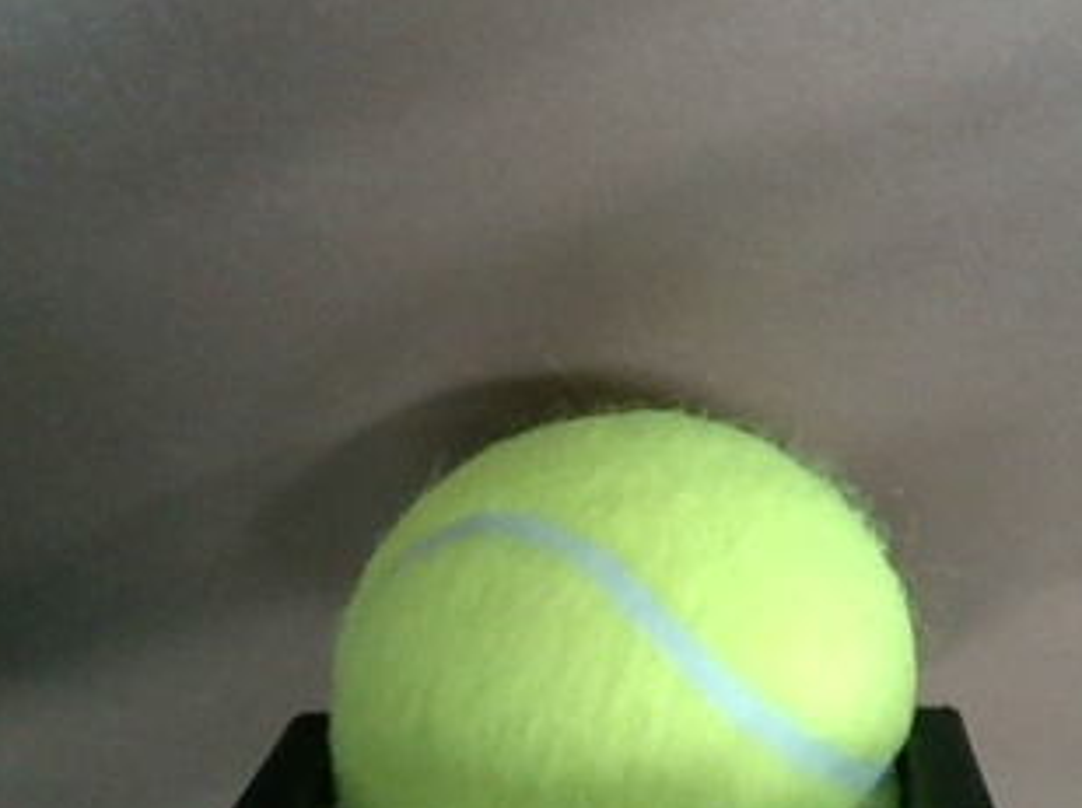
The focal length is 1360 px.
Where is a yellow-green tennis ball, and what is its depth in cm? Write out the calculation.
Position in the image: (625, 652)
Edge pixels: (334, 738), (901, 738)
Span in pixels = 901 - 334 = 567 px
True span ≈ 5.8 cm
Depth = focal length · true span / span in pixels = 1360 · 5.8 / 567 = 13.9 cm
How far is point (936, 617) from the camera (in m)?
0.195
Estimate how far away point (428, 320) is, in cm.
16.4
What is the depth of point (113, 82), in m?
0.146
